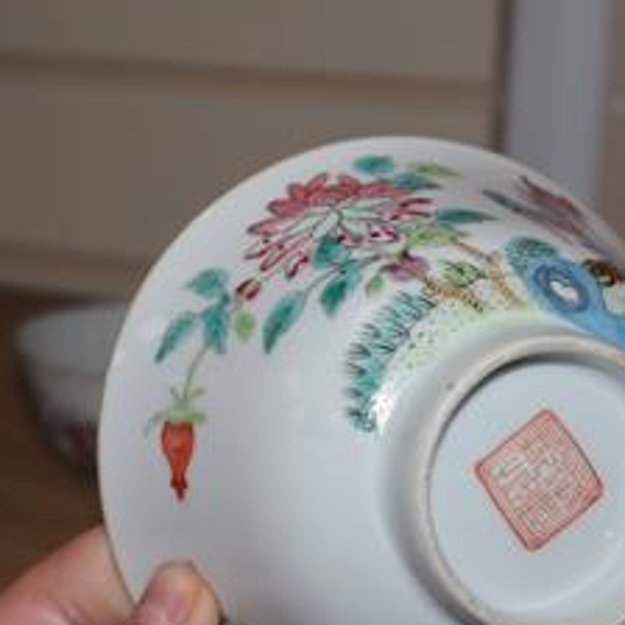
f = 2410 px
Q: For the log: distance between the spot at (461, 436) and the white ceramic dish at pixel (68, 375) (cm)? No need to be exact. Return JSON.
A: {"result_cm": 25}
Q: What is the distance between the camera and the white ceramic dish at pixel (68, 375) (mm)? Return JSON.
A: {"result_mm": 767}
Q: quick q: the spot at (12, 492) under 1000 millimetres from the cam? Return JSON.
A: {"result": true}
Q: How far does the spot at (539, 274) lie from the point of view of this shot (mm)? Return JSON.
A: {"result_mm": 534}
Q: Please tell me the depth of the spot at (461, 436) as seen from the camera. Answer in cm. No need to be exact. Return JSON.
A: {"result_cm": 53}
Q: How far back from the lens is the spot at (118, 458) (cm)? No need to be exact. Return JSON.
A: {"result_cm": 57}
